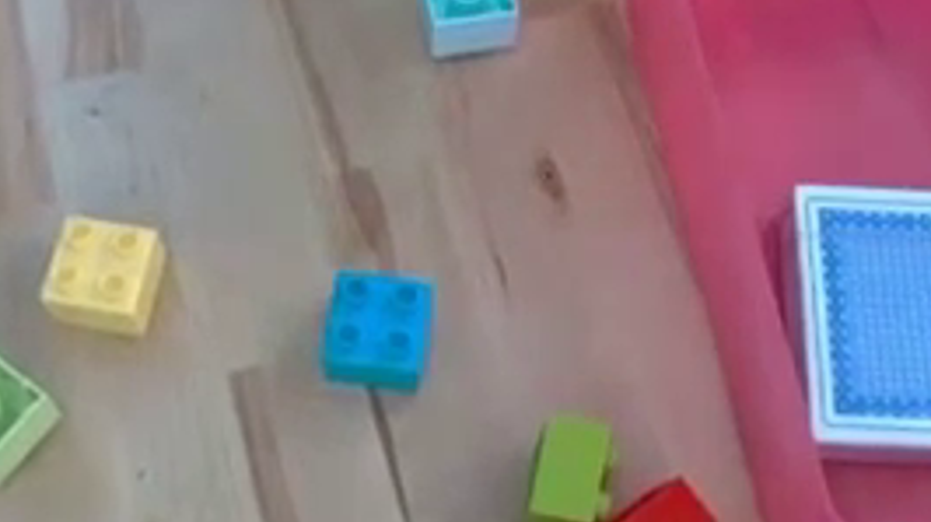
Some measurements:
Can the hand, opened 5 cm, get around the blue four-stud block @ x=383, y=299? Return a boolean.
True
